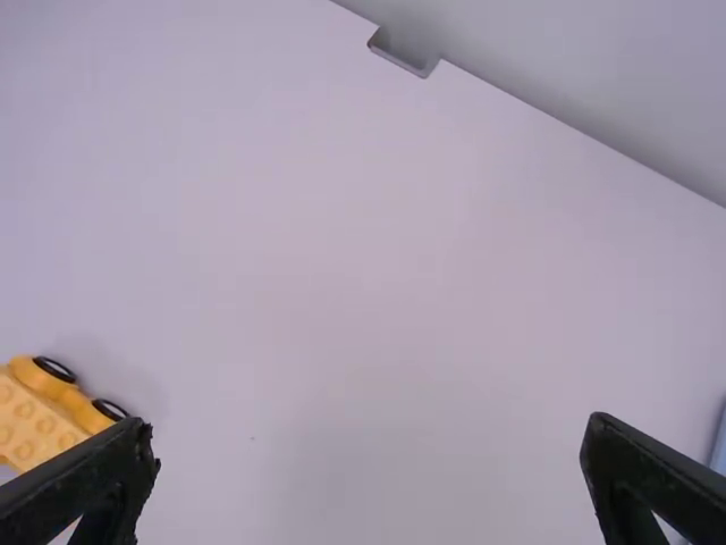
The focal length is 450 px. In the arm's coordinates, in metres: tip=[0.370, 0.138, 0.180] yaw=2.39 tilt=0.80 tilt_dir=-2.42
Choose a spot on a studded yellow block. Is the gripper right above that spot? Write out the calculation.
Studded yellow block: pixel (47, 414)
Where the gripper would land: (339, 439)
Offset right in the image ≈ -0.169 m
Offset up in the image ≈ 0.014 m
Image right, in the arm's axes = (cos(yaw), sin(yaw)) = (cos(2.39), sin(2.39)) = (-0.731, 0.683)
Image up, in the arm's axes = (-sin(yaw), cos(yaw)) = (-0.683, -0.731)
Move = offset right × image right + offset up × image up = -0.169 × (-0.731, 0.683) + 0.014 × (-0.683, -0.731) = (0.114, -0.126) m
Target = tip + move = (0.370, 0.138) + (0.114, -0.126) = (0.484, 0.012) m
Distance to move = √(0.114² + (-0.126)²) = 0.170 m
Lined up (within 0.02 m)? 0.170 ≥ 0.02, so no
